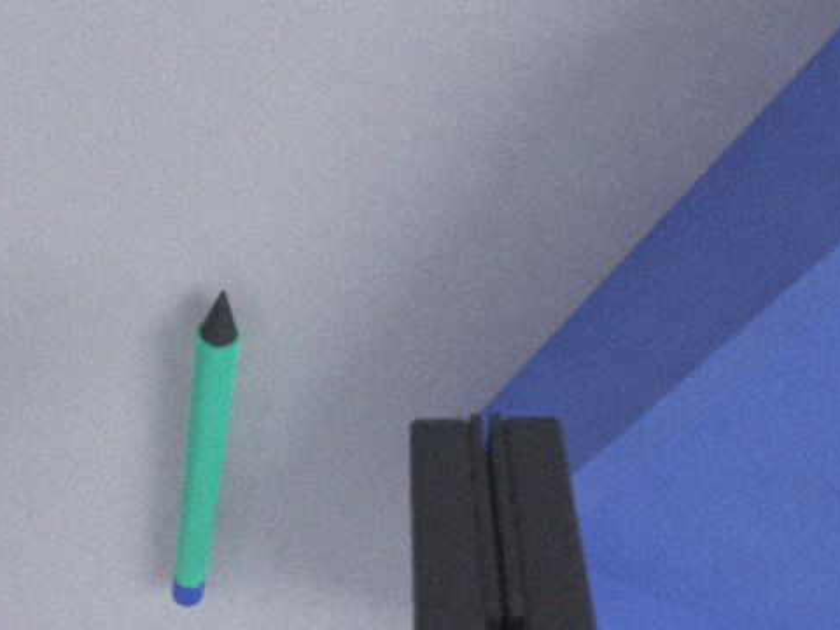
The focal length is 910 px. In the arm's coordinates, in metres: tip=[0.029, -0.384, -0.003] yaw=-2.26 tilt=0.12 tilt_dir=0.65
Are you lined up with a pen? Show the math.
Pen: at (205, 448)
Where the gripper would land: (495, 182)
Gap right in the picture ≈ -0.059 m
Gap up in the picture ≈ -0.068 m
Picture right, in the arm's axes = (cos(yaw), sin(yaw)) = (cos(-2.26), sin(-2.26)) = (-0.636, -0.772)
Picture up, in the arm's axes = (-sin(yaw), cos(yaw)) = (0.772, -0.636)
Move = gap right × picture right + gap up × picture up = -0.059 × (-0.636, -0.772) + (-0.068) × (0.772, -0.636) = (-0.015, 0.089) m
Target = tip + move = (0.029, -0.384) + (-0.015, 0.089) = (0.014, -0.295) m
Length of the move = √((-0.015)² + 0.089²) = 0.090 m
Lined up (within 0.02 m)? 0.090 ≥ 0.02, so no
